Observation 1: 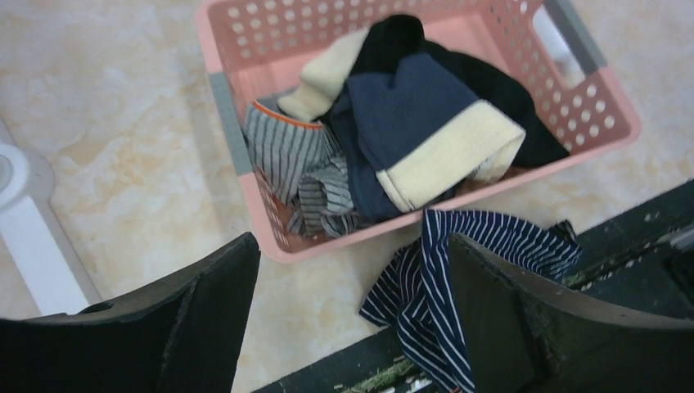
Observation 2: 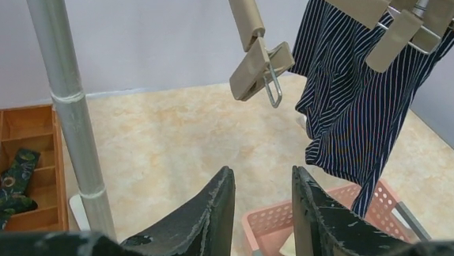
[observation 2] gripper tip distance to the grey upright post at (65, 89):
16.7 cm.
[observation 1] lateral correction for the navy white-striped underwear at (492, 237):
Right.
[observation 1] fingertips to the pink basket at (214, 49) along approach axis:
16.1 cm.
